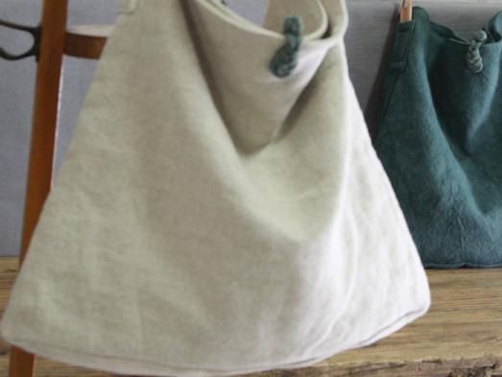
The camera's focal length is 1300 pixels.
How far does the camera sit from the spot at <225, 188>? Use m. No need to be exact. Roughly 1.3 m.
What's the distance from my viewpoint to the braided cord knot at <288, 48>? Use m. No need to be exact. Roughly 1.3 m.
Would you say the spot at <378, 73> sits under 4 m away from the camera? yes
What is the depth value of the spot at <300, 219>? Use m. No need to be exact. Maybe 1.3 m.
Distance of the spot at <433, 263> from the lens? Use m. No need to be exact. Its depth is about 1.9 m.
